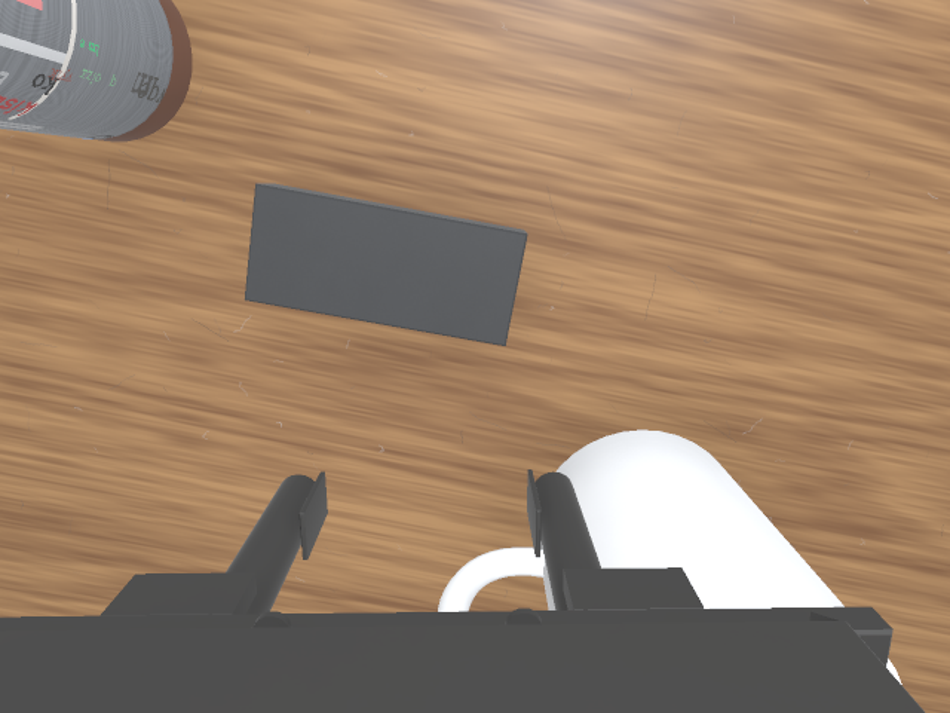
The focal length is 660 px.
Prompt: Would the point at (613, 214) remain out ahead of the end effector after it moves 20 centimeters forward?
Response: no

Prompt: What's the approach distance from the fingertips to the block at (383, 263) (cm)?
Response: around 8.1 centimeters

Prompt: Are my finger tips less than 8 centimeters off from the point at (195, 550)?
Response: no

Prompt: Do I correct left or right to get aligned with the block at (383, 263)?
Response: left

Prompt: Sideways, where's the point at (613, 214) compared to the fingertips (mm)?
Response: 61 millimeters to the right

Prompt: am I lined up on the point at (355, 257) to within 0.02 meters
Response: no

